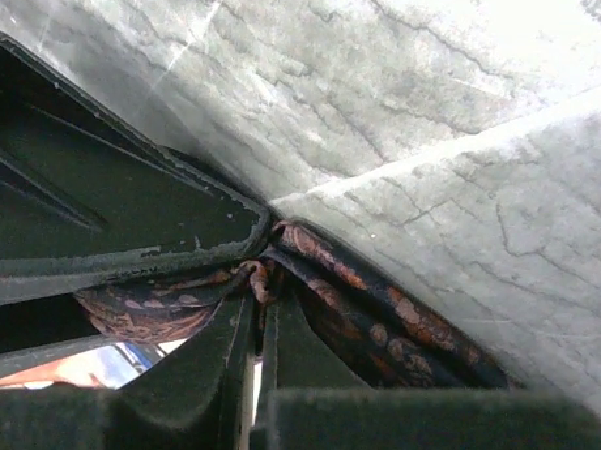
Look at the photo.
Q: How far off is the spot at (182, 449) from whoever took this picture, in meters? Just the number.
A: 0.045
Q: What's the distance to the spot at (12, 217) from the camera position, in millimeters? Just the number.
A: 125
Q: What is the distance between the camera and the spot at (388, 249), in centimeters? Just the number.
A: 11.4
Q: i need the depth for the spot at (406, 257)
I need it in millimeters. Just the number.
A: 111
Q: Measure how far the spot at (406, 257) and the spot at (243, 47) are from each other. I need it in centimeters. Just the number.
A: 5.1
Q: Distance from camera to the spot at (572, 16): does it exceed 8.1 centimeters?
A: Nope.
